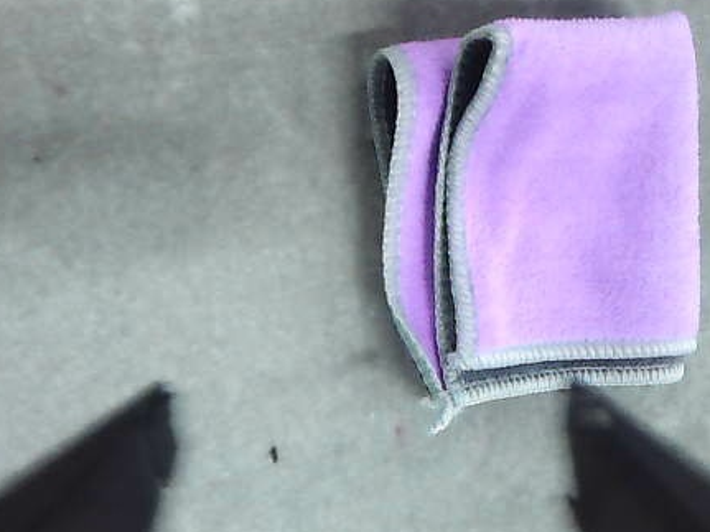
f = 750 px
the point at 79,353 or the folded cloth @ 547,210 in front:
point at 79,353
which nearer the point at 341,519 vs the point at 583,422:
point at 583,422
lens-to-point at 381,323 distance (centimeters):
25.1
